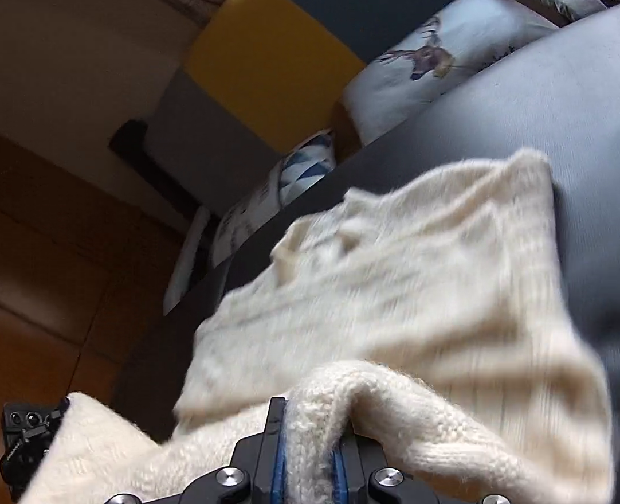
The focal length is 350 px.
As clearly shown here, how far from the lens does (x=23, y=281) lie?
98.5 cm

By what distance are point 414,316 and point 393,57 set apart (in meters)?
0.657

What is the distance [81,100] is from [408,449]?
59.64 inches

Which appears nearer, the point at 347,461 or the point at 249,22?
the point at 347,461

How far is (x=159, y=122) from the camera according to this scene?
1.027 metres

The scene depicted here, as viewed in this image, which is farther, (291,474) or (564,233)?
(564,233)

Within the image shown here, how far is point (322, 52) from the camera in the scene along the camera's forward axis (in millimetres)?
783

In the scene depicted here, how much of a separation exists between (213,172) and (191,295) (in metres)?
0.535

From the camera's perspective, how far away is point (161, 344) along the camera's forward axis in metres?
0.719

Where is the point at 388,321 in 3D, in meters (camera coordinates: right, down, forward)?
(0.050, 0.043, 0.216)

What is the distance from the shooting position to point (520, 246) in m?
0.183

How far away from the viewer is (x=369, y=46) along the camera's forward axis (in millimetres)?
746

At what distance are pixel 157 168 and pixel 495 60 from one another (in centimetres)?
110.3

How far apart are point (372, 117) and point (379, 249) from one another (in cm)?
50.0

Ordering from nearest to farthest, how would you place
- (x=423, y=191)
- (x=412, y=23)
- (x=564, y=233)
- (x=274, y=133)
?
(x=564, y=233)
(x=423, y=191)
(x=412, y=23)
(x=274, y=133)

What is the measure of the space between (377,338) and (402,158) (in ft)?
0.735

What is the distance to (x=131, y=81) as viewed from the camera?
3.482 feet

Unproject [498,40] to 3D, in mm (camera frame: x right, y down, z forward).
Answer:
(326, -392, 477)

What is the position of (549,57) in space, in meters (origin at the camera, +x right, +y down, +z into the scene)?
(0.239, -0.212, 0.256)

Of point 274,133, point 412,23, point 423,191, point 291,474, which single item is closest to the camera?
point 291,474

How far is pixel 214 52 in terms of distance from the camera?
2.754ft

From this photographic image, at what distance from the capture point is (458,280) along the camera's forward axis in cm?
19.9

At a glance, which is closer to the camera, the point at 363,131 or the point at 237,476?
the point at 237,476
